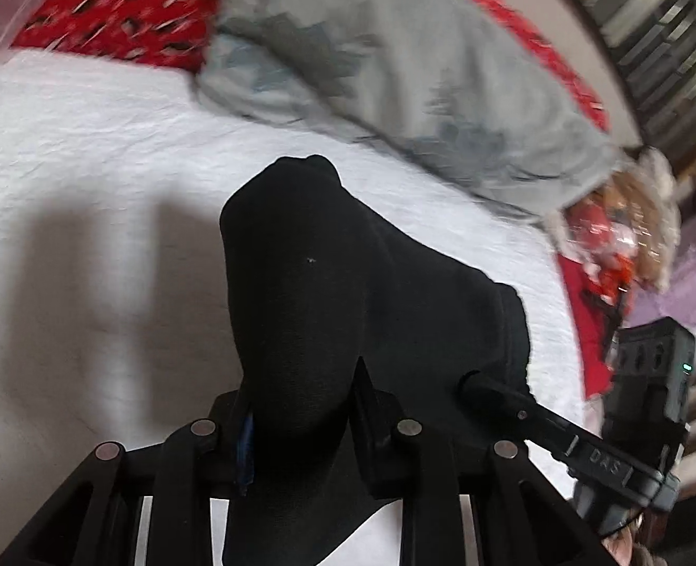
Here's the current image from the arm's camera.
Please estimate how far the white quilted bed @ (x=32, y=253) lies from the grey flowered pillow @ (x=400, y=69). Around 13.4 inches.
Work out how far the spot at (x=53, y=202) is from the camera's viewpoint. Around 6.2 inches.
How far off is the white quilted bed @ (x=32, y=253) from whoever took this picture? Around 5.4 inches.
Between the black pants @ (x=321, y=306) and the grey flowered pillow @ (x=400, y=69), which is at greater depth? The grey flowered pillow.
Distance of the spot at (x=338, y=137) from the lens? Around 13.9 inches.
